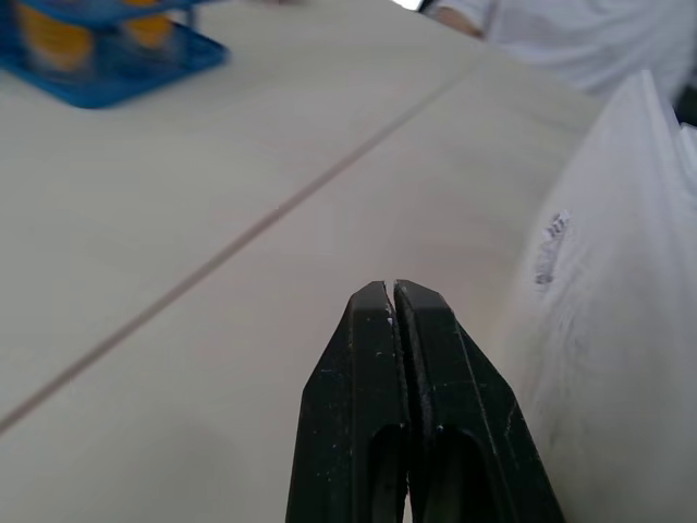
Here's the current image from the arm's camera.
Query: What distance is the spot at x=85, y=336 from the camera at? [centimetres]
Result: Depth: 13.5 centimetres.
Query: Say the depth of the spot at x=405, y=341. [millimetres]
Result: 73 millimetres.
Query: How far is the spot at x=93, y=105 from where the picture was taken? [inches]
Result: Its depth is about 8.7 inches.
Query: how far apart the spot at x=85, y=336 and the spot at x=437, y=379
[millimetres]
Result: roughly 120 millimetres
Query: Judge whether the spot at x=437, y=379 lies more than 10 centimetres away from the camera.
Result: no
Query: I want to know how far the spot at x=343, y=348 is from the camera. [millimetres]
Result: Somewhere near 69 millimetres.
